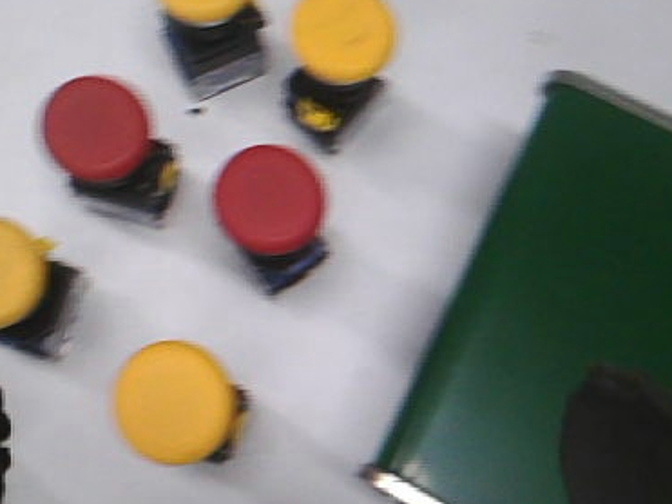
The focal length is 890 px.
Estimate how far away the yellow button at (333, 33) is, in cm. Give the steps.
Real size ≈ 3.6 cm
Opposite edges: (292, 33), (395, 33)
Size in the image = 395 − 292 = 103 px
Depth = focal length × real size / size in the image = 890 × 3.6 / 103 = 31.1 cm
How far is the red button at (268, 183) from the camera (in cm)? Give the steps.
Real size ≈ 3.7 cm
Opposite edges: (268, 145), (268, 254)
Size in the image = 254 − 145 = 109 px
Depth = focal length × real size / size in the image = 890 × 3.7 / 109 = 30.2 cm
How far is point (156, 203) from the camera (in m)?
0.33
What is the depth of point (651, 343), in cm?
28.6
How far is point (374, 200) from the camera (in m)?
0.37
